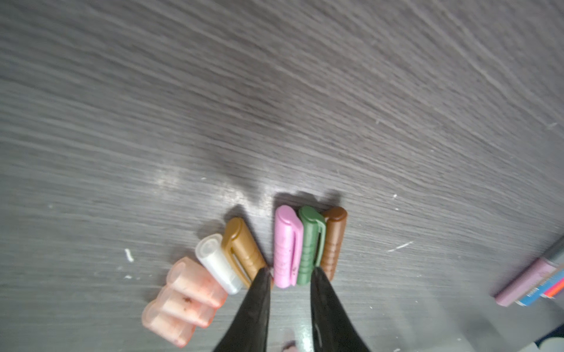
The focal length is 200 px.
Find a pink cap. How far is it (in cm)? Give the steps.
Position in the image: (285, 247)
Endpoints: (274, 246), (302, 247)
Span in the image = √((302 - 274)² + (247 - 246)²) = 28 px
Real span ≈ 1.7 cm
Distance from the camera = focal length · real span / span in the image = 200 · 1.7 / 28 = 12.1 cm
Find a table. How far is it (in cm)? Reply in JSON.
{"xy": [305, 91], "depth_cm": 8.8}
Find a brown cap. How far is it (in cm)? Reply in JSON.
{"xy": [334, 240], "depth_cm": 12.2}
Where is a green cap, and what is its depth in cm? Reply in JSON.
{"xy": [309, 243], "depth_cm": 11.8}
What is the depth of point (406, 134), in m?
0.111
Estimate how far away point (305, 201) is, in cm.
11.8
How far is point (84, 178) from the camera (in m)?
0.085
